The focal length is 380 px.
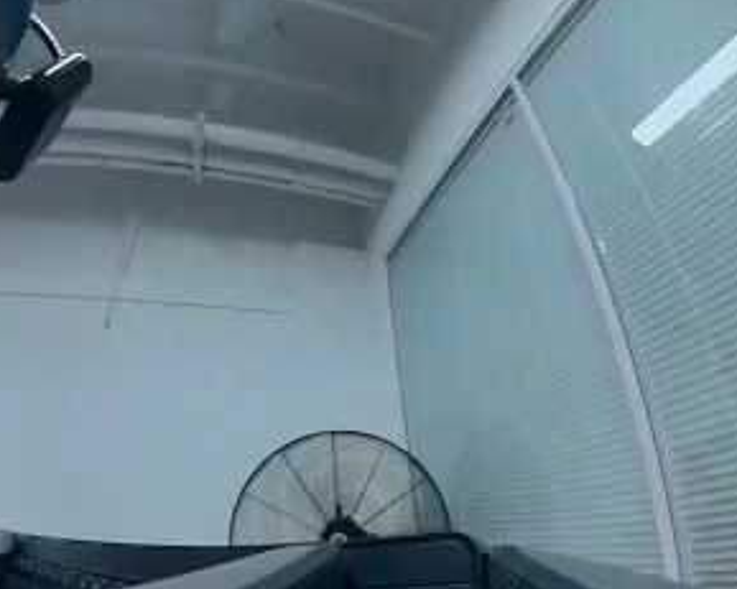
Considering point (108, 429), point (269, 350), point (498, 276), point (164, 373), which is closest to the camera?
point (498, 276)

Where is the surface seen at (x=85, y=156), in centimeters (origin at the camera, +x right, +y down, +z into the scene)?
(-133.4, -68.2, 165.4)

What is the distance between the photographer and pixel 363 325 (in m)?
2.00

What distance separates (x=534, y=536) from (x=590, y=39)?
1.35m

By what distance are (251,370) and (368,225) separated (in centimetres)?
109.1

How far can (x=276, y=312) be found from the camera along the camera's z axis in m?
1.91

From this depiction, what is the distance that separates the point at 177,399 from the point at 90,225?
1053 mm

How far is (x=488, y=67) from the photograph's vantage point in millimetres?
1320

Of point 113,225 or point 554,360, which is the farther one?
point 113,225

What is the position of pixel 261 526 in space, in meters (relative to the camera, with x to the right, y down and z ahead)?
(-0.390, 0.778, 1.173)

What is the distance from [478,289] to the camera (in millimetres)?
1247

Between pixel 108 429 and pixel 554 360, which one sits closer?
pixel 554 360

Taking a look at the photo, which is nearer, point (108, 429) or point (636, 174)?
point (636, 174)

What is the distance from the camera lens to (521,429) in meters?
0.96

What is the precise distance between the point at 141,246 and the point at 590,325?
200.4 centimetres

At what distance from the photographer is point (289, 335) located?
186.4 cm

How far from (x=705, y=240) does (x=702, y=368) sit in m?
0.24

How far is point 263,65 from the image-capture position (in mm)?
2053

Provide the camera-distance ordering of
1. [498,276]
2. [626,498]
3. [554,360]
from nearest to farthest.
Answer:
1. [626,498]
2. [554,360]
3. [498,276]

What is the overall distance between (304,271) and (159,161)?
34.96 inches

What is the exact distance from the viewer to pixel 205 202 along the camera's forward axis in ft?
7.05

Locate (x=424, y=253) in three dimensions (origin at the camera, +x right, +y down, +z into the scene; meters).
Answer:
(0.234, -0.176, 1.636)

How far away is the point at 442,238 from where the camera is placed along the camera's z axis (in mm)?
1516
